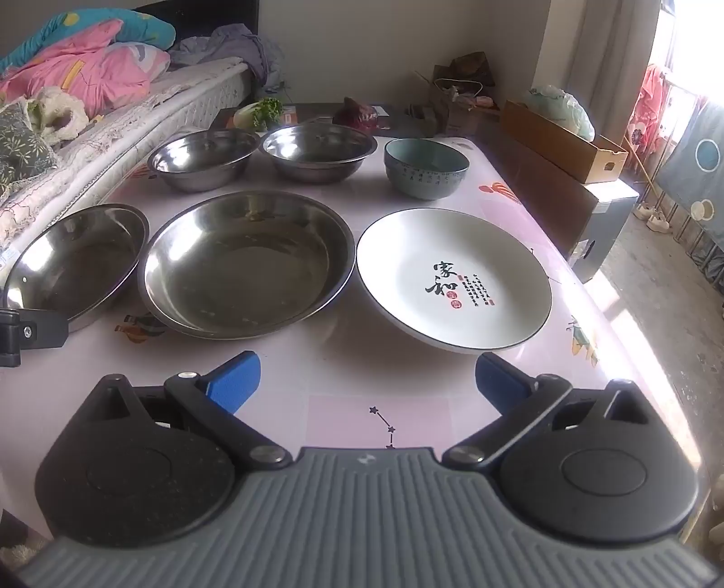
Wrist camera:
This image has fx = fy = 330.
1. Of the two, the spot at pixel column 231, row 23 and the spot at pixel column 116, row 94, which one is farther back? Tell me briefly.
the spot at pixel column 231, row 23
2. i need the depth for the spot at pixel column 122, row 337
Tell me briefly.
It's roughly 23.3 cm from the lens.
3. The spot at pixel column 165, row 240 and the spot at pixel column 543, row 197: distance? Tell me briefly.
About 101.8 cm apart.
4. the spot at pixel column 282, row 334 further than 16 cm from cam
Yes.
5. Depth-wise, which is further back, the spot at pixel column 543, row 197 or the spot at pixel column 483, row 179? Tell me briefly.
It would be the spot at pixel column 543, row 197.
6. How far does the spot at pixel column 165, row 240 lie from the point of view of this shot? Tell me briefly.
I'd estimate 28.8 cm.
